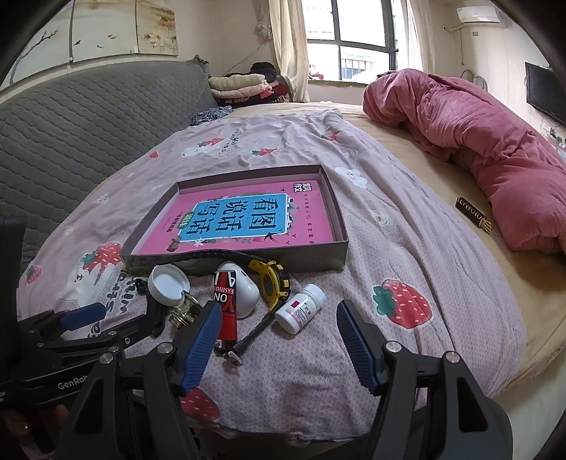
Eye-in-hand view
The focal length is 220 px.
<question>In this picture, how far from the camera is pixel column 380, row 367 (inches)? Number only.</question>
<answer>2.6</answer>
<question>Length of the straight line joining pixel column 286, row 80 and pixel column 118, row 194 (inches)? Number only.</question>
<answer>94.3</answer>
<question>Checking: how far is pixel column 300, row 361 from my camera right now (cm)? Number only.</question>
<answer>16.7</answer>
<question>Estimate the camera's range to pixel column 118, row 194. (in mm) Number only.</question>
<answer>462</answer>
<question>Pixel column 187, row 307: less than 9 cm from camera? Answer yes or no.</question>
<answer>No.</answer>
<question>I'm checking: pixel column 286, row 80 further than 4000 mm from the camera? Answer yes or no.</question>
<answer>No.</answer>
